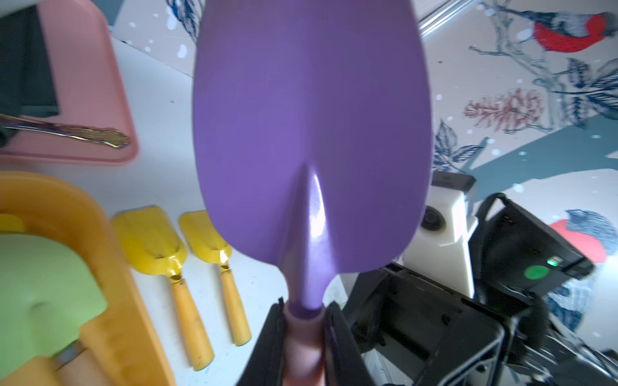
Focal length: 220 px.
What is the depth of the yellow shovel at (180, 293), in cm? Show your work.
Actual size ≈ 17.9 cm
Endpoints: (131, 211), (208, 339)
Apparent size = √((208 − 131)² + (339 − 211)²) = 149 px
Distance = focal length × actual size / apparent size = 220 × 17.9 / 149 = 26.4 cm
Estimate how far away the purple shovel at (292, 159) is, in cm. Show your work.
Actual size ≈ 6.1 cm
Endpoints: (196, 159), (431, 159)
Apparent size = 431 − 196 = 235 px
Distance = focal length × actual size / apparent size = 220 × 6.1 / 235 = 5.7 cm
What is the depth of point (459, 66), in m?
0.629
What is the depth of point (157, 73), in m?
0.402
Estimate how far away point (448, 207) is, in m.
0.122
